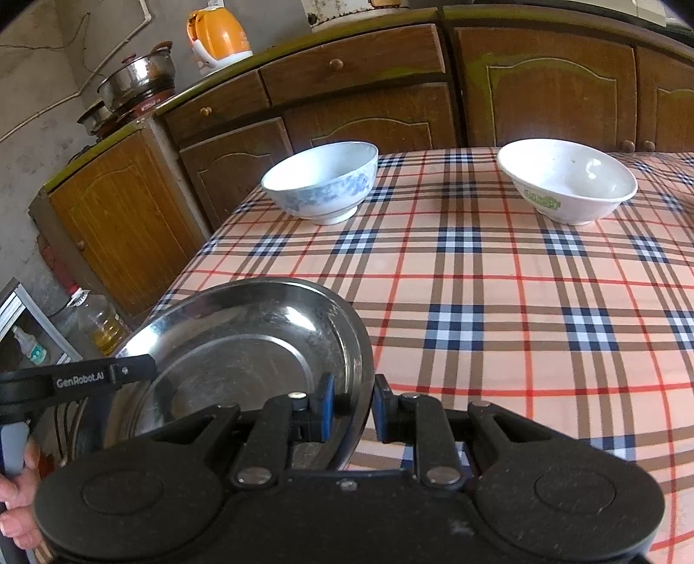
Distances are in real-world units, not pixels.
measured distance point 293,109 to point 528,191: 22 inches
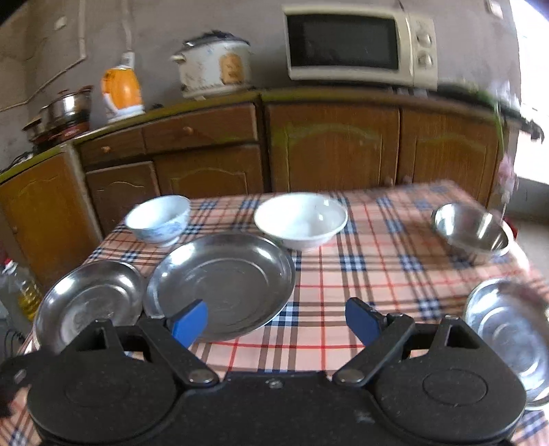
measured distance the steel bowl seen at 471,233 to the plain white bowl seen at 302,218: 14 inches
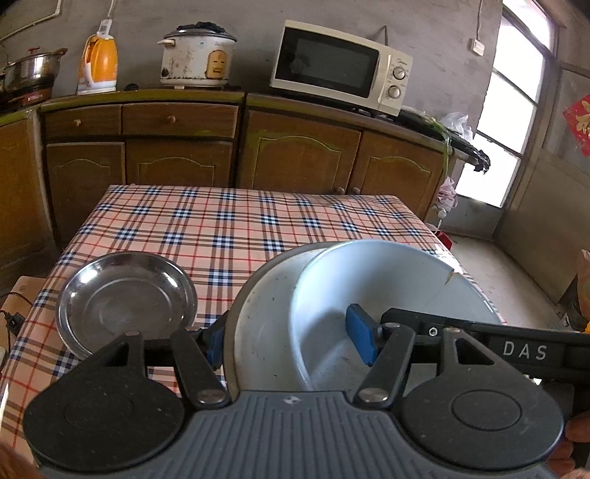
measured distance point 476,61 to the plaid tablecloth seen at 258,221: 65 inches
